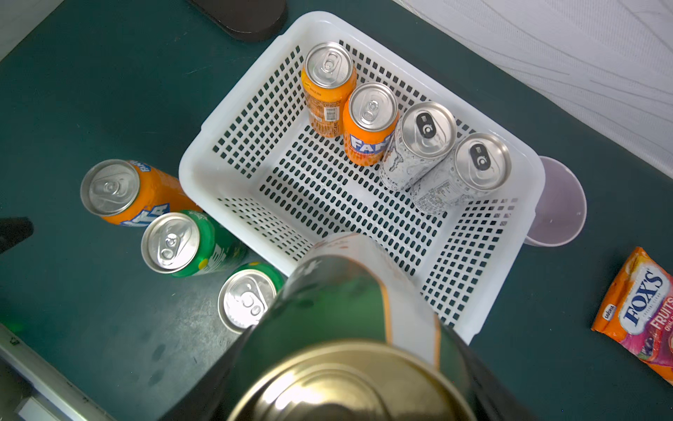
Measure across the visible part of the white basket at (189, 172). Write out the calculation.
Actual size ≈ 35.5 cm
Edges: (230, 90), (507, 275)
Size in the image = √((507 − 230)² + (275 − 90)²) = 333 px
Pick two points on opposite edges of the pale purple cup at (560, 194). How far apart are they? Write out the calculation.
Actual size ≈ 10.6 cm
Edges: (552, 246), (566, 166)
Size in the image = √((566 − 552)² + (246 − 166)²) = 81 px
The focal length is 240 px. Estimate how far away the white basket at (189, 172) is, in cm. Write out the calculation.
Depth = focal length × actual size ÷ size in the image = 240 × 35.5 ÷ 333 = 25.6 cm
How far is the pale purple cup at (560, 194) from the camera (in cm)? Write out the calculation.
Depth = focal length × actual size ÷ size in the image = 240 × 10.6 ÷ 81 = 31.4 cm
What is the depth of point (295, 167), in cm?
36.5
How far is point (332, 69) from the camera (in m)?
0.261
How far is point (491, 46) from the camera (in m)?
0.413
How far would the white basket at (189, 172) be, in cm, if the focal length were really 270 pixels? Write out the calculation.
Depth = focal length × actual size ÷ size in the image = 270 × 35.5 ÷ 333 = 28.8 cm
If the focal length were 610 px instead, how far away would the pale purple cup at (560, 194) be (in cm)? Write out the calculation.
Depth = focal length × actual size ÷ size in the image = 610 × 10.6 ÷ 81 = 79.8 cm
